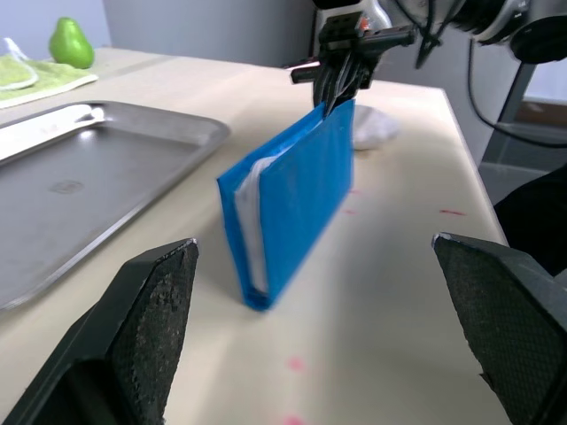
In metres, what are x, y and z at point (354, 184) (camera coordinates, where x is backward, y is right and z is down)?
(-0.335, 0.068, -0.026)

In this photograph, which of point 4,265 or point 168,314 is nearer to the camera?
point 168,314

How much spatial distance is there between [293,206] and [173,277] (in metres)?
0.132

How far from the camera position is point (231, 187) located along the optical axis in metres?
0.172

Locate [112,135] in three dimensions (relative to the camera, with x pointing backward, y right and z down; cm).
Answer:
(-41.2, -20.5, -9.1)

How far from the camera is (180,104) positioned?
1.687 feet

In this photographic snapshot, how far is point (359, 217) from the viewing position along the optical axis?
28.6cm

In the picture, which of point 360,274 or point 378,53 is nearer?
point 360,274

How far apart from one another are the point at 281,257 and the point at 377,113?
11.03 inches

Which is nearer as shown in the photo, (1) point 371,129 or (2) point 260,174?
(2) point 260,174

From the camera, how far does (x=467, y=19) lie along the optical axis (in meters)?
0.344

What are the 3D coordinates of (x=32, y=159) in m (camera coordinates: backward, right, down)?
(-0.353, -0.258, -0.054)

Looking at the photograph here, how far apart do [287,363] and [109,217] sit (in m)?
0.183

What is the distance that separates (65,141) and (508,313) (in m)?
0.451

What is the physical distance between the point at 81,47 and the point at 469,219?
725 millimetres

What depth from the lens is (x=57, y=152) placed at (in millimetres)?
369

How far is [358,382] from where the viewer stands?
167 millimetres

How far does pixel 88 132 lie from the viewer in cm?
42.0

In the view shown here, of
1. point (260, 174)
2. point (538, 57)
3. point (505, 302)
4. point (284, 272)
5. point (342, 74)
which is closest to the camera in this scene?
point (505, 302)

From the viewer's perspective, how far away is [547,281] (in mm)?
67

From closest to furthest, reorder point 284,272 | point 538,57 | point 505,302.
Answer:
1. point 505,302
2. point 284,272
3. point 538,57

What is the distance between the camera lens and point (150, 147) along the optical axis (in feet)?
1.272

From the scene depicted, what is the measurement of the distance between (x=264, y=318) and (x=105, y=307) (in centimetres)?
14.2
